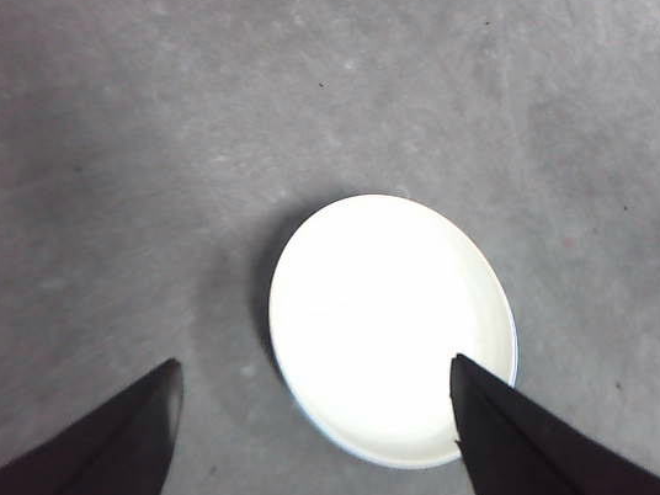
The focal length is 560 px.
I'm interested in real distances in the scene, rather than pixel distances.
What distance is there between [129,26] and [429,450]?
1.385ft

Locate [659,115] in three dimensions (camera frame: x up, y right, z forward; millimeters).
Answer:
(151, 374, 645)

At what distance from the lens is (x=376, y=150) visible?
511 millimetres

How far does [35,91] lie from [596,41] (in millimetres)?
600

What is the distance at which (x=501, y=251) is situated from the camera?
1.673 ft

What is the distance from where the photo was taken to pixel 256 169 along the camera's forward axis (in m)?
0.467

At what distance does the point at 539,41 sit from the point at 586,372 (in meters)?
0.368

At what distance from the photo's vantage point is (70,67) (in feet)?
1.477

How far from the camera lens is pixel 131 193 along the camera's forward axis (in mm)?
426

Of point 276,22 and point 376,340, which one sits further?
point 276,22

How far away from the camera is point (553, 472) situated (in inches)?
3.11

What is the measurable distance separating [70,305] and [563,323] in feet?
1.319

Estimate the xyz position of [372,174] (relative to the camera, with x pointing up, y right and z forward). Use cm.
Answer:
(6.6, 3.8, 49.9)

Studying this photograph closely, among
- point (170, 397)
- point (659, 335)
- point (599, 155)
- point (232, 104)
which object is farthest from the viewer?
point (599, 155)

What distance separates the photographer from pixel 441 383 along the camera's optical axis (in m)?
0.440

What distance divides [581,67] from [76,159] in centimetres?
53.9

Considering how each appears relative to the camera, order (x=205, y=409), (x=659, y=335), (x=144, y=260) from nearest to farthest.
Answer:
(x=205, y=409), (x=144, y=260), (x=659, y=335)

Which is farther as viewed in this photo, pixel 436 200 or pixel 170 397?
pixel 436 200

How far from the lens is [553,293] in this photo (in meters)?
0.509

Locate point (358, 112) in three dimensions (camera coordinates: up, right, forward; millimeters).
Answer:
(126, 27, 520)

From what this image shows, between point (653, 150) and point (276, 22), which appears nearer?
point (276, 22)

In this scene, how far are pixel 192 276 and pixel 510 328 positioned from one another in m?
0.253

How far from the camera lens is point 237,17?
0.519m
